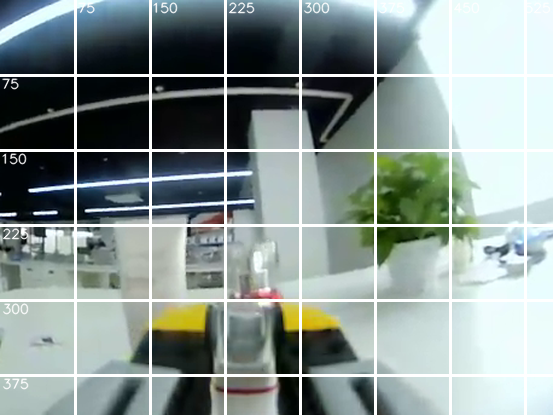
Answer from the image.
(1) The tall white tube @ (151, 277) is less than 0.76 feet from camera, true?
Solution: Yes.
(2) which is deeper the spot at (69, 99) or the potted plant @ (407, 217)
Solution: The spot at (69, 99).
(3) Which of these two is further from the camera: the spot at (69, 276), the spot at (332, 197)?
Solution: The spot at (332, 197).
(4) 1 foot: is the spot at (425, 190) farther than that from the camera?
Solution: Yes.
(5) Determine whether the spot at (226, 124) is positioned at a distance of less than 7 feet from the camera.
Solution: No.
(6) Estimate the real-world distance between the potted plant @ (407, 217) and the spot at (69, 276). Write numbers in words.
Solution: Ten feet.
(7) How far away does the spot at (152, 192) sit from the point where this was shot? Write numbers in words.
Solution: Sixteen feet.
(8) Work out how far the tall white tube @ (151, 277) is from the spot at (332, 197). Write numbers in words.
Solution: Thirteen feet.
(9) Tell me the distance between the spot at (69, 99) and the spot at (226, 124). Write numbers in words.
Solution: Seven feet.
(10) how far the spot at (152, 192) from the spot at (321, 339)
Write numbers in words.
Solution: Eighteen feet.
